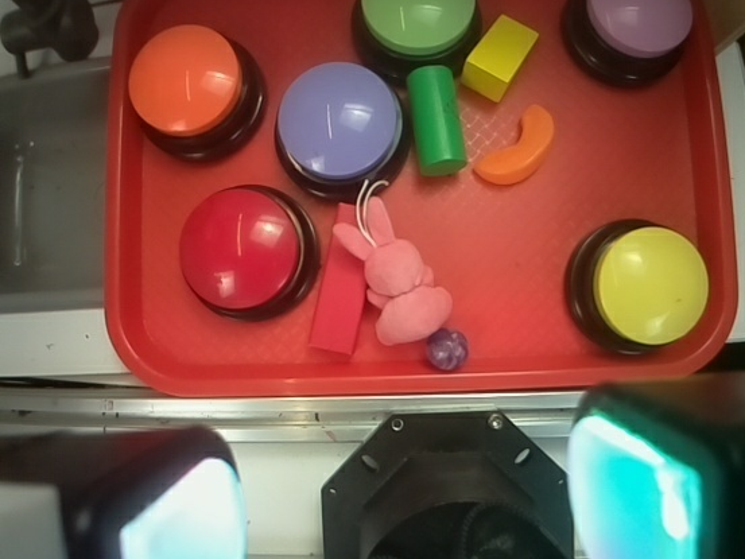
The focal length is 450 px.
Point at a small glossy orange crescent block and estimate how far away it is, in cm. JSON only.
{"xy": [517, 148], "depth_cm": 28.2}
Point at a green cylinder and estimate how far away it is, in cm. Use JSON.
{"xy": [435, 119], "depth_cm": 26.7}
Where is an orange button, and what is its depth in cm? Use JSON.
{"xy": [186, 80], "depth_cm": 26.7}
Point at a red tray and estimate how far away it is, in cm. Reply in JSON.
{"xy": [539, 303], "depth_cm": 29.0}
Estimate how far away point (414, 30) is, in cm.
26.4
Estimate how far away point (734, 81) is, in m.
0.307
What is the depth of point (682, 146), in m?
0.298
